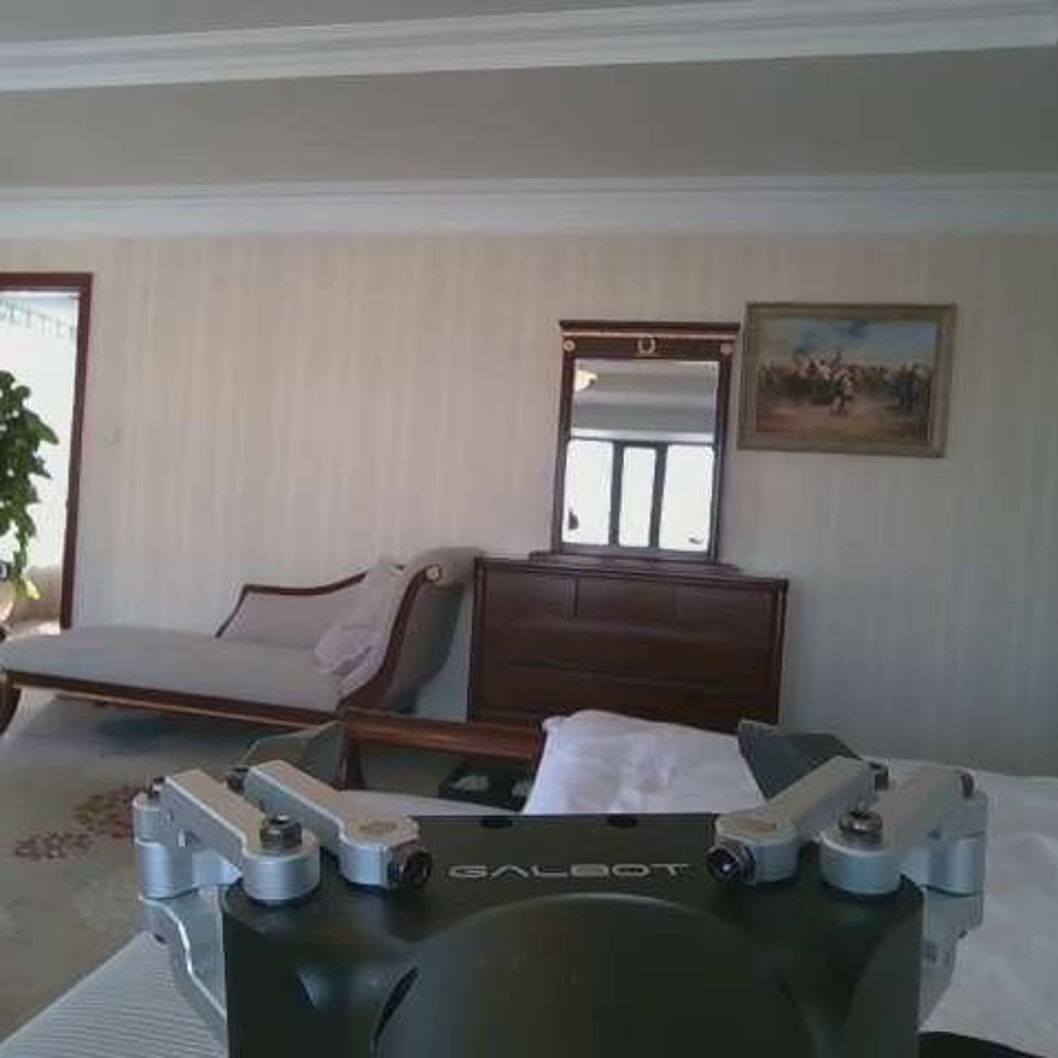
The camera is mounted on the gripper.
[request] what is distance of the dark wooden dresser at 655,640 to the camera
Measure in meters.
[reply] 3.224
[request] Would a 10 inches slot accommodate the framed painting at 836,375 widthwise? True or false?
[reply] False
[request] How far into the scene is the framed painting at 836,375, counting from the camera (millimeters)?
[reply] 3528
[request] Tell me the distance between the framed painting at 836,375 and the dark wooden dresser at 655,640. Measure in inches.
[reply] 53.0
